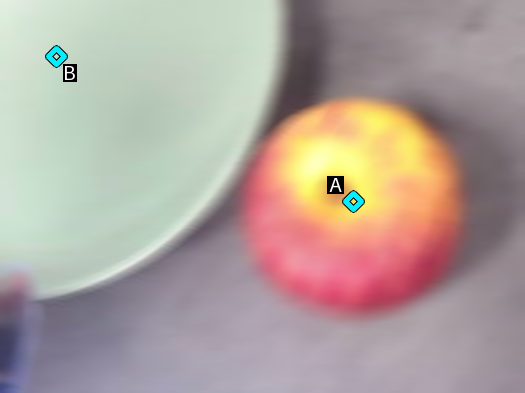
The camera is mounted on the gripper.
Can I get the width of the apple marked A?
0.069 meters
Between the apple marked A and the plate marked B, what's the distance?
0.178 meters
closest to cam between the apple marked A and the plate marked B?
The apple
